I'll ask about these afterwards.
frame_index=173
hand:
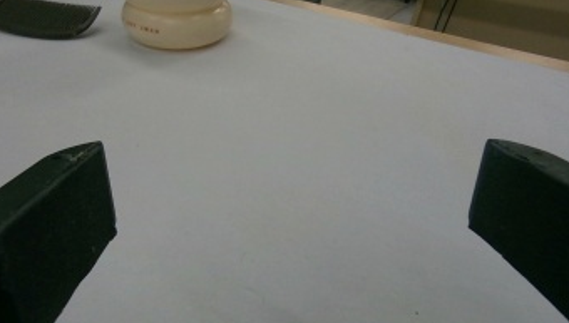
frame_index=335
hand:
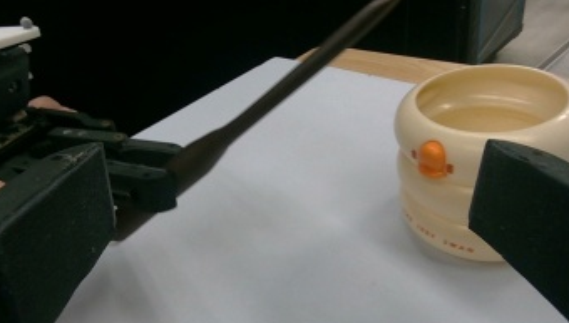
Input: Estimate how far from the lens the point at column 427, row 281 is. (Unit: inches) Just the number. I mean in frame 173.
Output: 6.2
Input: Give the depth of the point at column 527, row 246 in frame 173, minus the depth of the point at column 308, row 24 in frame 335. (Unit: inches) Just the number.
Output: -54.8
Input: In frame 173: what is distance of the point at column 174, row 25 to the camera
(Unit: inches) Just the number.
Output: 12.0
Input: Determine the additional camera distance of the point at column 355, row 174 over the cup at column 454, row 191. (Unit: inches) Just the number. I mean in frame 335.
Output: 5.0
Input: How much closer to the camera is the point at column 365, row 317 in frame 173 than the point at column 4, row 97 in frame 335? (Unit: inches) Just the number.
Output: 2.0
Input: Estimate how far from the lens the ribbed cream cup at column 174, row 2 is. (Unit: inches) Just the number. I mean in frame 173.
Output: 11.6
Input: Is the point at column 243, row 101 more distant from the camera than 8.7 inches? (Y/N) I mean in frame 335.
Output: Y
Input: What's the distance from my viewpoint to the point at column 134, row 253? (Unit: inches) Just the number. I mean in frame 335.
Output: 12.7
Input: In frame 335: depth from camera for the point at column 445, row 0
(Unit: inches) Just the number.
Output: 53.8
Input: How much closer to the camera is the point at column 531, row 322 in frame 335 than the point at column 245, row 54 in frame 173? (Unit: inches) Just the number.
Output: 4.8
